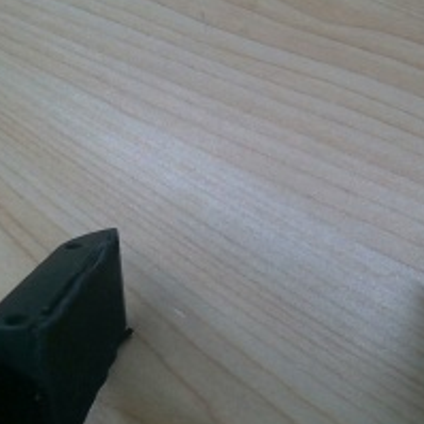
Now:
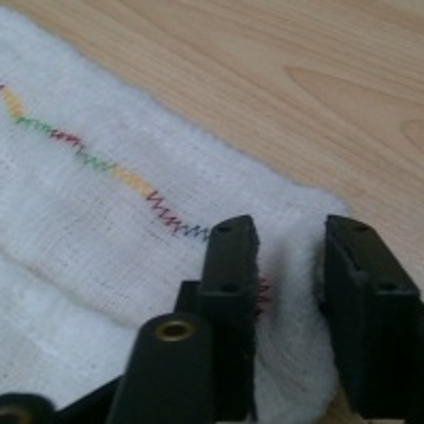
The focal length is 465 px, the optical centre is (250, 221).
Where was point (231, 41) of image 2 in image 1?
out of view
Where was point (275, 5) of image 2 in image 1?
out of view
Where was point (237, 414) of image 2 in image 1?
on the gripper
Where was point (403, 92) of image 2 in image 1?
out of view
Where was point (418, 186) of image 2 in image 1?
out of view
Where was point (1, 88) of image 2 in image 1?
out of view
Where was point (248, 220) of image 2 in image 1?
on the gripper
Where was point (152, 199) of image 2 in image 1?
out of view
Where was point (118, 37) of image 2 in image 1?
out of view
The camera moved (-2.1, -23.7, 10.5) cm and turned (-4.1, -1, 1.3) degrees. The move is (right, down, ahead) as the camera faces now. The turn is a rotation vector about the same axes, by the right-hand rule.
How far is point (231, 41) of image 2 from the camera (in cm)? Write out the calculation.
Same point in image 1: out of view, so can't triangulate
Estimated depth ~ 15.0 cm
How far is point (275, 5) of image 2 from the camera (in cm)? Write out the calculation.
Same point in image 1: out of view, so can't triangulate
Estimated depth ~ 15.7 cm
